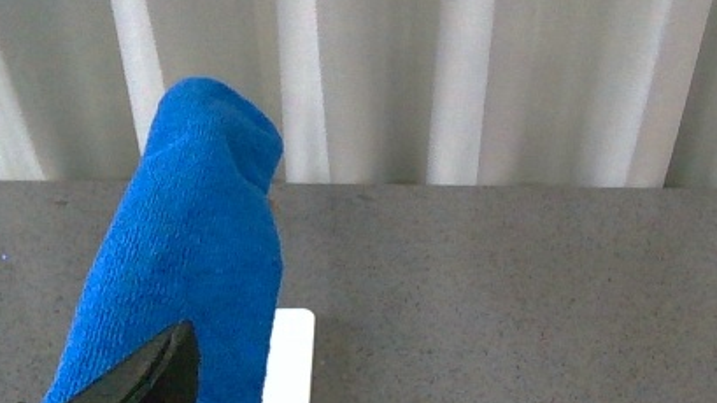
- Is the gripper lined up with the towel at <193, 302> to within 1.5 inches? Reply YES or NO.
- NO
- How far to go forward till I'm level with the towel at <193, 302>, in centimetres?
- roughly 7.7 centimetres
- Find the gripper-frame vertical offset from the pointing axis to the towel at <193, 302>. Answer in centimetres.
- down 5.1 centimetres
